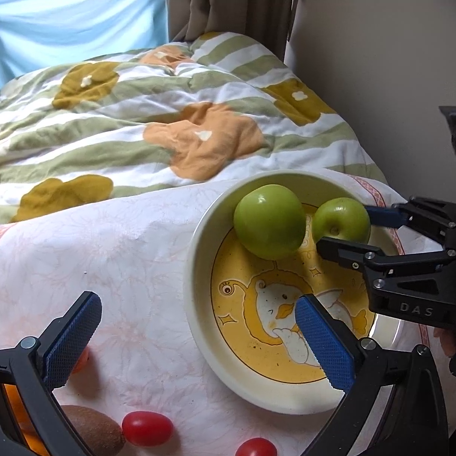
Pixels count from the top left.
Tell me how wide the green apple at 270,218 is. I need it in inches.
For the green apple at 270,218, the width is 2.1 inches.

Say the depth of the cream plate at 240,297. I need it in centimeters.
The distance between the lens and the cream plate at 240,297 is 16.7 centimeters.

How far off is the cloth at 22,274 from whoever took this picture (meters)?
The range from the camera to the cloth at 22,274 is 0.171 meters.

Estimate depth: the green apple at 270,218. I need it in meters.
The z-distance from the camera to the green apple at 270,218 is 0.151 meters.

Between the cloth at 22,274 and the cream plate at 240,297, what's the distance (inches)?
The distance from the cloth at 22,274 to the cream plate at 240,297 is 8.0 inches.

